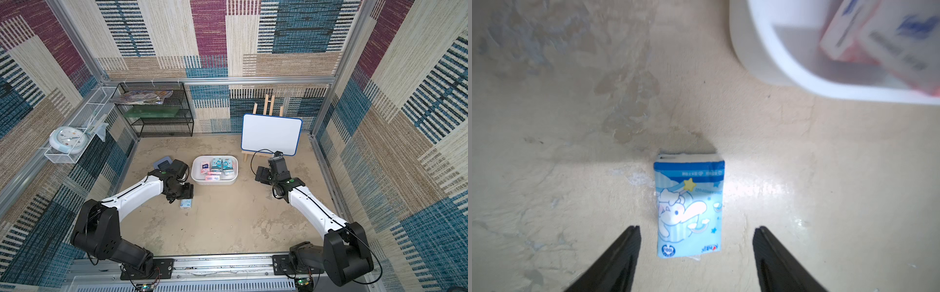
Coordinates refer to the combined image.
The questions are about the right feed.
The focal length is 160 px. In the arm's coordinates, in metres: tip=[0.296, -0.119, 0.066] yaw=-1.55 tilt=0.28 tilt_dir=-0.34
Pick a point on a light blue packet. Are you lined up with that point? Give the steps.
Light blue packet: at (689, 207)
Spot straight below the gripper: (695, 210)
Gap right in the image ≈ -0.004 m
Gap up in the image ≈ 0.002 m
Image right, in the arm's axes = (cos(yaw), sin(yaw)) = (cos(-1.55), sin(-1.55)) = (0.021, -1.000)
Image up, in the arm's axes = (-sin(yaw), cos(yaw)) = (1.000, 0.021)
Move = gap right × image right + gap up × image up = -0.004 × (0.021, -1.000) + 0.002 × (1.000, 0.021) = (0.002, 0.004) m
Goal = tip + move = (0.296, -0.119) + (0.002, 0.004) = (0.298, -0.115) m
Distance to move = √(0.002² + 0.004²) = 0.004 m
Lined up (within 0.02 m)? 0.004 < 0.02, so yes
